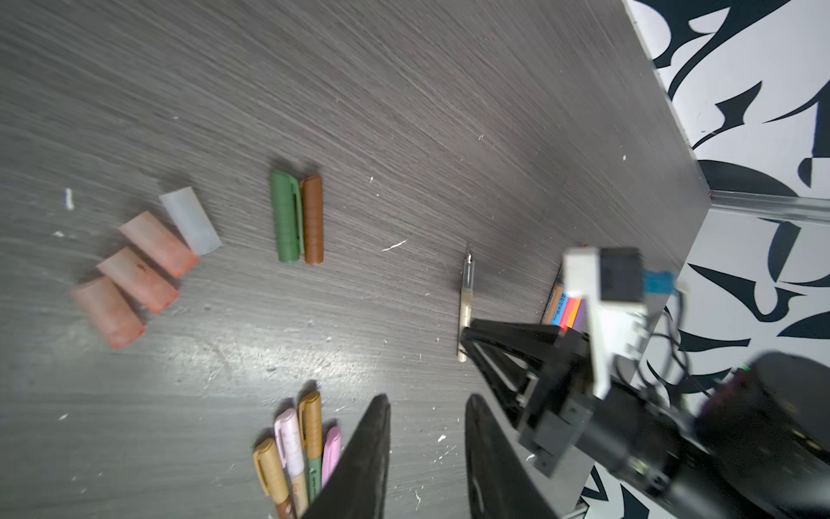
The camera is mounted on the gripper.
The Euclidean distance from the gripper fingertips to the green cap near [286, 215] is 149 millimetres.
In the end effector's own frame, reaching the brown cap near [312, 219] takes a move of 76 millimetres left, 15 millimetres up and 125 millimetres forward.
Horizontally, the whitish cap near [191, 219] is offset from the gripper to the left.
